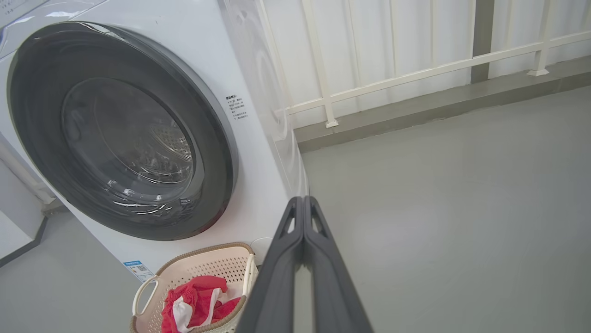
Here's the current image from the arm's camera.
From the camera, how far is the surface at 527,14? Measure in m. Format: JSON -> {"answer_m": 1.107}
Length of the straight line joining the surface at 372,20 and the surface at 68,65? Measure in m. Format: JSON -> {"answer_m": 1.363}
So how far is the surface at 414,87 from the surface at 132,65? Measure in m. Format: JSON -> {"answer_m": 1.530}
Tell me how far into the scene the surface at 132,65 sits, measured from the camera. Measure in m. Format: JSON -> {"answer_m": 0.379}
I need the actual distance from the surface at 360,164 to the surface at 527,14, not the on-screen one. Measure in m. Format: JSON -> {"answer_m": 1.232}
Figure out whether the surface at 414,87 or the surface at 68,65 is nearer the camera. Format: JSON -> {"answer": "surface at 68,65"}
